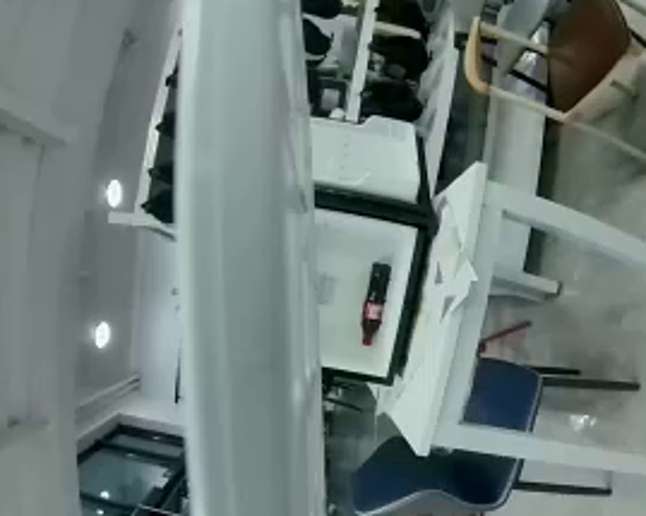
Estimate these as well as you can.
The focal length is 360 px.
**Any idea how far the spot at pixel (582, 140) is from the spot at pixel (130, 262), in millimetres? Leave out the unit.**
5264

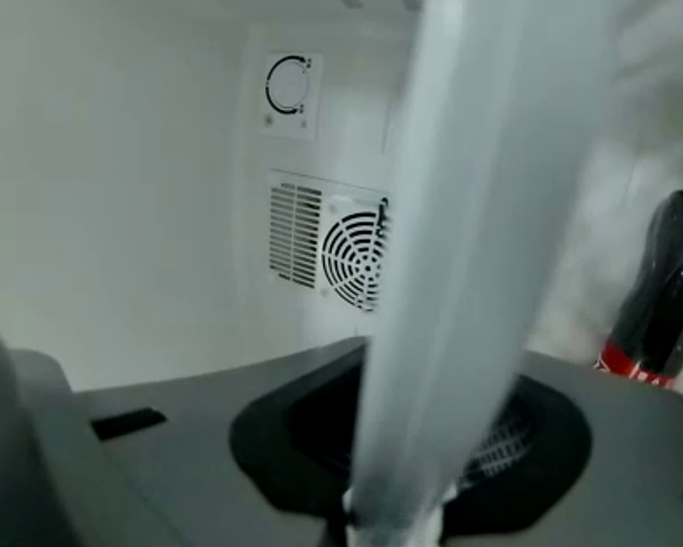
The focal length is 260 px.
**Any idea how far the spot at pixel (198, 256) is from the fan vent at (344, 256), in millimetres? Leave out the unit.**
118

